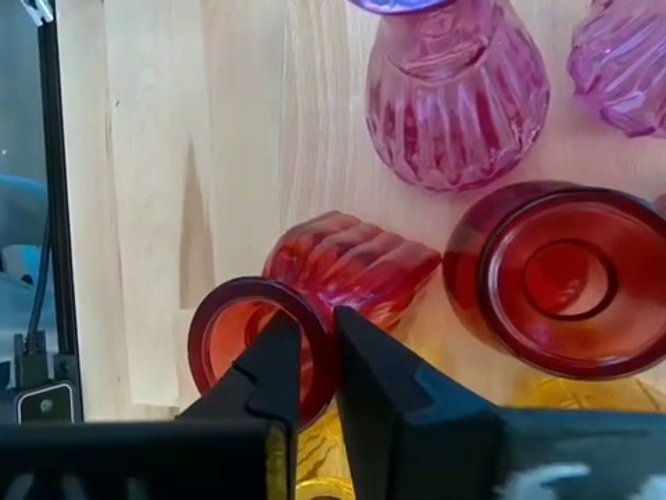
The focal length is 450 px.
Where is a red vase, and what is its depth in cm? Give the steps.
Location: (573, 284)
Endpoints: (557, 374), (588, 187)
Apparent size = √((588 - 557)² + (374 - 187)²) = 190 px
True size ≈ 4.3 cm
Distance = focal length × true size / apparent size = 450 × 4.3 / 190 = 10.2 cm
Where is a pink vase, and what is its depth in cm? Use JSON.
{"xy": [465, 153], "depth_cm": 15.6}
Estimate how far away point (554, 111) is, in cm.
18.8
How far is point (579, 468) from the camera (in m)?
0.035
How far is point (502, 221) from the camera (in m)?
0.107
